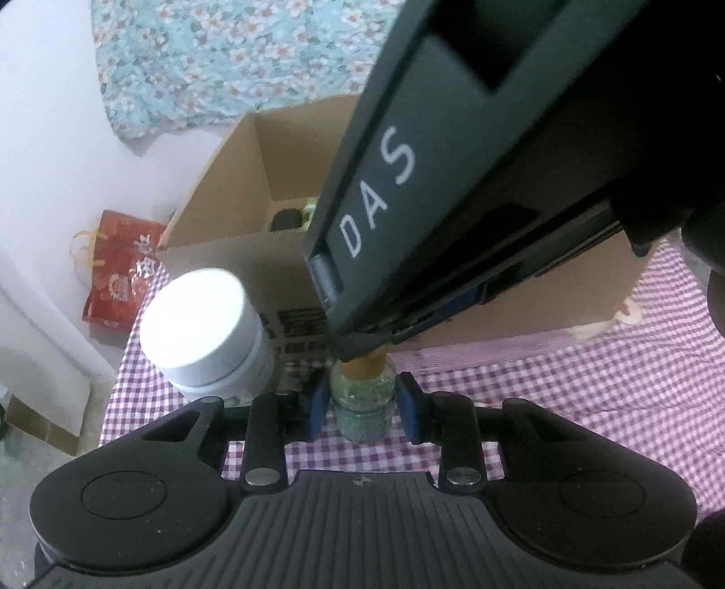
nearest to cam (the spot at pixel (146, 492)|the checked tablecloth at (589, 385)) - The spot at pixel (146, 492)
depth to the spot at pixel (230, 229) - 26 cm
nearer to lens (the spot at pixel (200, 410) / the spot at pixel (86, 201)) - The spot at pixel (200, 410)
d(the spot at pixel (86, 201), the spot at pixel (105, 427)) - 72 cm
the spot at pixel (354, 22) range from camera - 65 cm
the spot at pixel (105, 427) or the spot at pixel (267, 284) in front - The spot at pixel (267, 284)
